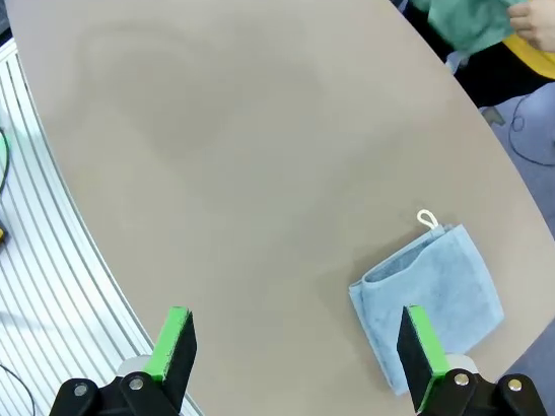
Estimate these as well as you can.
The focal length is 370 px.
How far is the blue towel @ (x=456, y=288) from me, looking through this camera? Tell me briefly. The depth of the blue towel @ (x=456, y=288) is 445 millimeters.
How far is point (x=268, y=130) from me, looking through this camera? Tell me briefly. The depth of point (x=268, y=130) is 497 millimeters.
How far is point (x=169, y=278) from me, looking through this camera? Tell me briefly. The depth of point (x=169, y=278) is 456 millimeters.
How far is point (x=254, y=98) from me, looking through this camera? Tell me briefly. The depth of point (x=254, y=98) is 504 millimeters.
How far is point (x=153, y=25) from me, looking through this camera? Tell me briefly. The depth of point (x=153, y=25) is 519 millimeters.
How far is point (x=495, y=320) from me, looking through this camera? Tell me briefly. The depth of point (x=495, y=320) is 433 millimeters.
